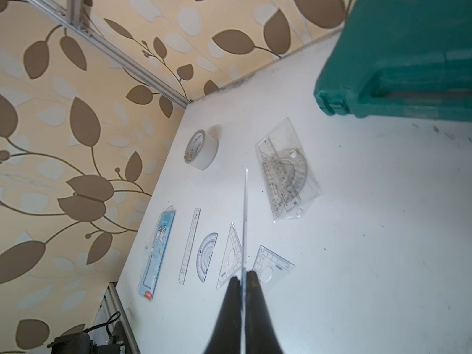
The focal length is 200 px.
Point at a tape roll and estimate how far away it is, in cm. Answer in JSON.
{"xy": [203, 144], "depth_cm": 51.1}
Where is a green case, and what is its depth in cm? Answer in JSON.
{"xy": [424, 59], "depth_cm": 19.3}
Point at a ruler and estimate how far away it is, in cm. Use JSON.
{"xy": [197, 210], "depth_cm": 49.2}
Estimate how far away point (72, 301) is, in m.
0.681
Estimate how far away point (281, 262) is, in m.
0.285
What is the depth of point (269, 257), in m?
0.301
